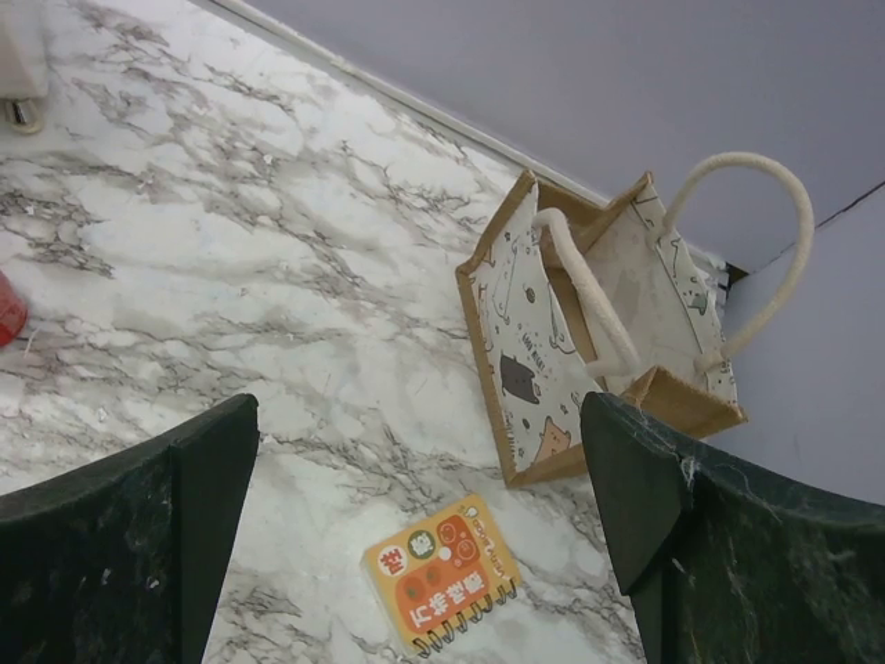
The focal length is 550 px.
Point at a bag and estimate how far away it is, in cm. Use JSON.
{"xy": [585, 296], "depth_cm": 28.0}
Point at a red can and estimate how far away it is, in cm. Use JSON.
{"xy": [14, 310], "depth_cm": 39.0}
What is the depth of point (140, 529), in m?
0.088
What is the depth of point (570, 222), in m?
0.447
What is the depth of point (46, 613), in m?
0.067
